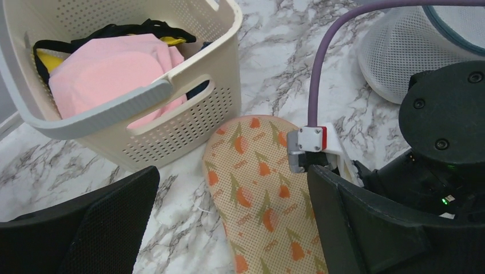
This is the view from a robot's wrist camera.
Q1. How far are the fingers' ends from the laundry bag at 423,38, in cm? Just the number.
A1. 37.3

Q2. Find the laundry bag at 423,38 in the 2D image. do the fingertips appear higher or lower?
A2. lower

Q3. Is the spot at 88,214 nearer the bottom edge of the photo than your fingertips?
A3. yes

